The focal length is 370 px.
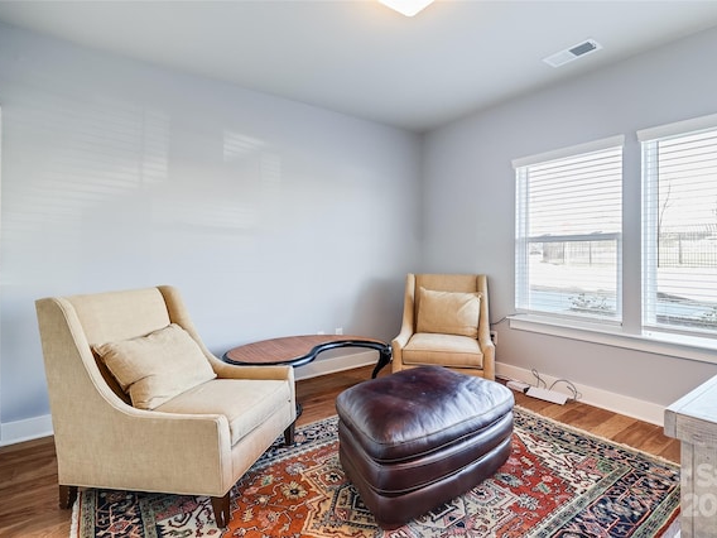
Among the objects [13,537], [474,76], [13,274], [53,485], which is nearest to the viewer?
[13,537]

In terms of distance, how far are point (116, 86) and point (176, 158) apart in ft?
1.90

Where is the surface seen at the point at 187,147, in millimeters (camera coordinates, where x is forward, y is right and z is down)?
(2961, -1327, -950)

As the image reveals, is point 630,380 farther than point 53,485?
Yes

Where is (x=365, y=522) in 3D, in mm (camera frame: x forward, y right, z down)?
(1587, 33, 1081)

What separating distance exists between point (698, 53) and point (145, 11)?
3418 millimetres

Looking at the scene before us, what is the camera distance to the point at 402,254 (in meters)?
4.23

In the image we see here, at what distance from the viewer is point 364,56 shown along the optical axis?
8.76ft

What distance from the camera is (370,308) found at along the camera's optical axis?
400 centimetres

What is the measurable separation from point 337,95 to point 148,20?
148 centimetres

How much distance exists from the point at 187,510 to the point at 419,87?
3.26 meters

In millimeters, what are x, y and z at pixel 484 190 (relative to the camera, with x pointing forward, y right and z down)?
(3628, 1250, -782)

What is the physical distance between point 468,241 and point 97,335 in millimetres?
3139

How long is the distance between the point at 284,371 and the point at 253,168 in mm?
1866

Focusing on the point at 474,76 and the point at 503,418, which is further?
the point at 474,76

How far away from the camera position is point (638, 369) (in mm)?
2550

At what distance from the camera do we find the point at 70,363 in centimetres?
165

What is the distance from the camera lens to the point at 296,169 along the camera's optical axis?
11.4 feet

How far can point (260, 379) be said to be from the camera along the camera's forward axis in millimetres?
2173

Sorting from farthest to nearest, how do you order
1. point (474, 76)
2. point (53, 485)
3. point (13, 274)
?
point (474, 76) > point (13, 274) > point (53, 485)

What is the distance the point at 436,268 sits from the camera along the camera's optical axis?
13.7 feet

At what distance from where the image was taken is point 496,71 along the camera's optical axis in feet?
9.28
